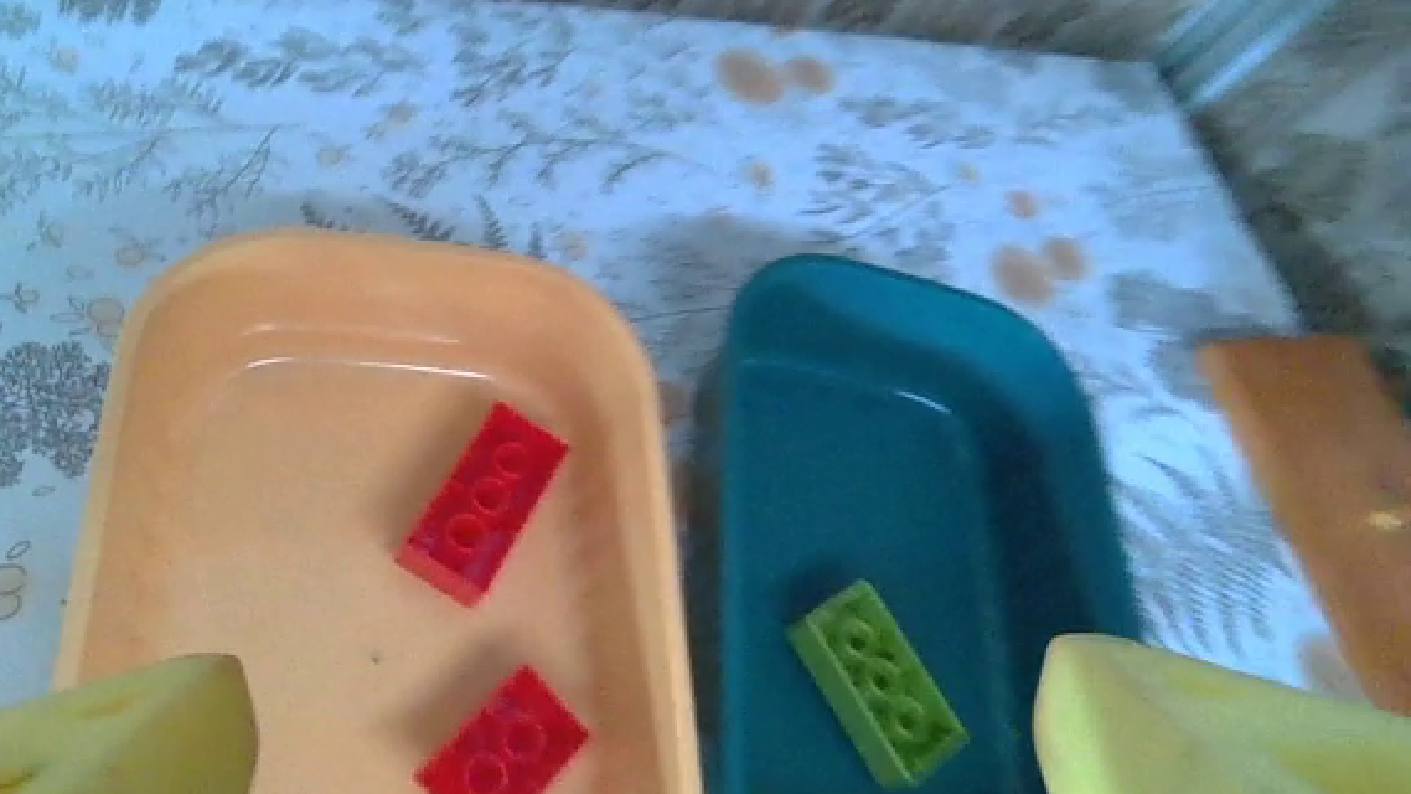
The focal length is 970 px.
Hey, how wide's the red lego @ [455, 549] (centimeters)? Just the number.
2.9
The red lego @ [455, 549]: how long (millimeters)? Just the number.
64
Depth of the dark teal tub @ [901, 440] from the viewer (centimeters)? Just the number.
42.9
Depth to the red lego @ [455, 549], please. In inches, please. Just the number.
12.3
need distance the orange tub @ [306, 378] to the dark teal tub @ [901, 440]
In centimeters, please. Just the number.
25.3
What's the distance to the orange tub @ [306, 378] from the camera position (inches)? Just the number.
13.6
